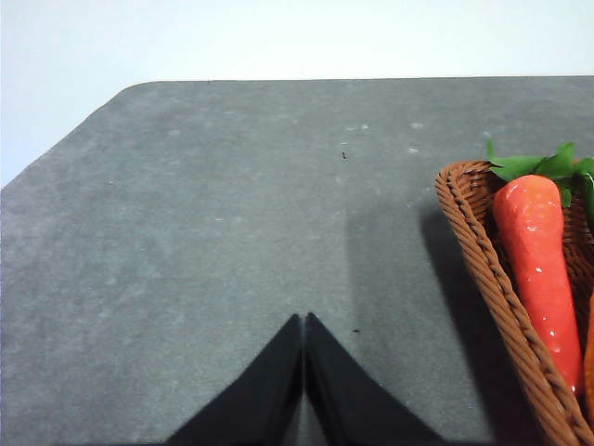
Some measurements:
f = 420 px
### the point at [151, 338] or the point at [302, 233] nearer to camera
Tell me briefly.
The point at [151, 338] is in front.

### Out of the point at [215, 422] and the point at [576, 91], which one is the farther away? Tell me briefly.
I'd go with the point at [576, 91].

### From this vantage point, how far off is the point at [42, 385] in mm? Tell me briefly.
Looks like 244 millimeters.

